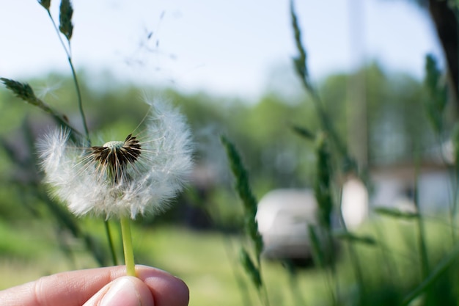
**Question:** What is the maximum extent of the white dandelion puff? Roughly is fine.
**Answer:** I'd guess 0.05 meters.

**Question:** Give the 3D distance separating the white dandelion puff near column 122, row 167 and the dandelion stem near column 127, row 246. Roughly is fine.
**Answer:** Just about 0.03 meters.

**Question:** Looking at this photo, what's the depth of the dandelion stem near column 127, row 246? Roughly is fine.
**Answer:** It's about 0.20 meters away.

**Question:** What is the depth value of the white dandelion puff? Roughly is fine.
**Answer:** Somewhere near 0.22 meters.

